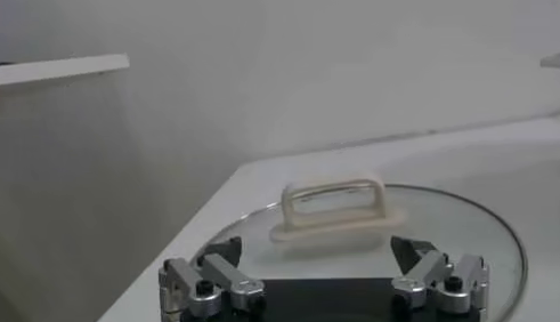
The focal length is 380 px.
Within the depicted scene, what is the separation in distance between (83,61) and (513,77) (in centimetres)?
62.1

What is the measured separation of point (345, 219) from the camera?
315 millimetres

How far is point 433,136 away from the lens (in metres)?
0.624

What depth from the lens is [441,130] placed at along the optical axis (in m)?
0.637

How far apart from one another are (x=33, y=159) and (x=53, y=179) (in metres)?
0.057

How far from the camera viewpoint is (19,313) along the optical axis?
0.960 m

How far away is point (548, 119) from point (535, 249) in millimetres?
414

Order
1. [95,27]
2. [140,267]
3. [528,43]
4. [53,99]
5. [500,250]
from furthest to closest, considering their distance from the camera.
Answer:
[140,267]
[53,99]
[95,27]
[528,43]
[500,250]

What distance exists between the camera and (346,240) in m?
0.348

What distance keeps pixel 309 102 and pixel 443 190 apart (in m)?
0.325

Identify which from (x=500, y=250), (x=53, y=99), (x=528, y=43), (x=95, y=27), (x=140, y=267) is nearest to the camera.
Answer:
(x=500, y=250)

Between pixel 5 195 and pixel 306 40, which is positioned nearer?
pixel 306 40

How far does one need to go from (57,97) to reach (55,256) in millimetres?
373

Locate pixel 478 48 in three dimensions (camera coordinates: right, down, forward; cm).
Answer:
(32.3, -18.2, 58.7)

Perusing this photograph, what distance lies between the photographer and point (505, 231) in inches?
11.93

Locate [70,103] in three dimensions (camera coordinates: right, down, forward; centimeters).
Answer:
(-41.4, -11.4, 75.6)

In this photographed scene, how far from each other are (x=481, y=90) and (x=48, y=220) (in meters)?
0.921

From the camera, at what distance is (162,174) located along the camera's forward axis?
76.5cm

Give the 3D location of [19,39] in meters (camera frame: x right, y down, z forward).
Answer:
(-0.499, -0.233, 0.734)

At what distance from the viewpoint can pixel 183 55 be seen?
68.3 cm

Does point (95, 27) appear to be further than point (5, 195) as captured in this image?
No

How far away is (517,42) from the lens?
57.4 centimetres

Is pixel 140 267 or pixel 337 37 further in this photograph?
pixel 140 267
